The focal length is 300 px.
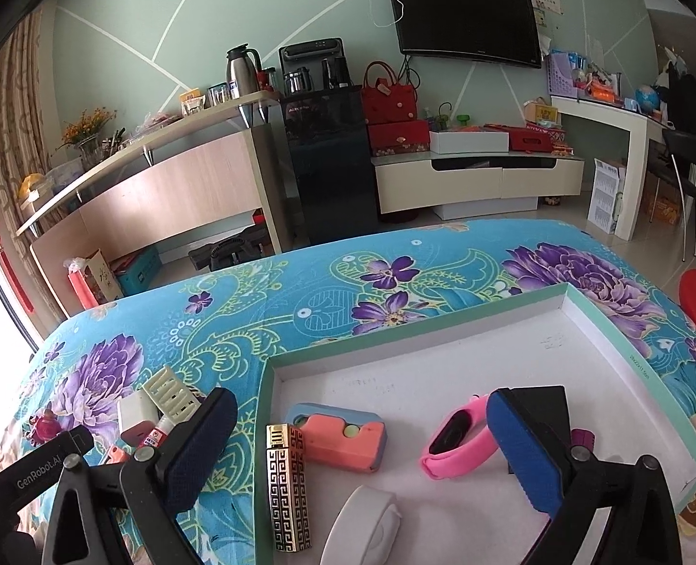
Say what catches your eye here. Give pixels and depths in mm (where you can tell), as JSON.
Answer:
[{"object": "mint-edged tray", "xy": [613, 334], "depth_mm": 175}, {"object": "gold-patterned lighter", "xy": [289, 485], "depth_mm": 134}, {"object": "pink wristband", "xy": [457, 445]}, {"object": "black plug", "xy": [545, 406], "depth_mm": 142}]

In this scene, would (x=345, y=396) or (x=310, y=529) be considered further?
(x=345, y=396)

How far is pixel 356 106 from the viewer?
1.033 meters

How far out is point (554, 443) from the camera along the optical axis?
0.060 meters

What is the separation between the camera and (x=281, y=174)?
4.652 feet

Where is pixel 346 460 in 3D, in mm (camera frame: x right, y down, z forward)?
(-2, 108, 157)

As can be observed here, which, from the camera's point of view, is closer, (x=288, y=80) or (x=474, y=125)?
(x=288, y=80)

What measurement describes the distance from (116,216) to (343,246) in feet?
5.112

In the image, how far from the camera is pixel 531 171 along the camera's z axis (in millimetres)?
1277

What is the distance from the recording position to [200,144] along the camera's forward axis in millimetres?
1339

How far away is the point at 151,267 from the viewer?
1.501 m

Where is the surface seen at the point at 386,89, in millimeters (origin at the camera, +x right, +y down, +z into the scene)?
(174, -942, 1212)

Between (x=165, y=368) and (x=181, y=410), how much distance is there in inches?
1.47

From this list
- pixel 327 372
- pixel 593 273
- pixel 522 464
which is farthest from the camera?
pixel 593 273

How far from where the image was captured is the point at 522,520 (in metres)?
0.108

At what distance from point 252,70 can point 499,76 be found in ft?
4.626

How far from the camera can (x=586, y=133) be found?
1.408m

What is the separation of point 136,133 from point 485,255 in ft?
5.813
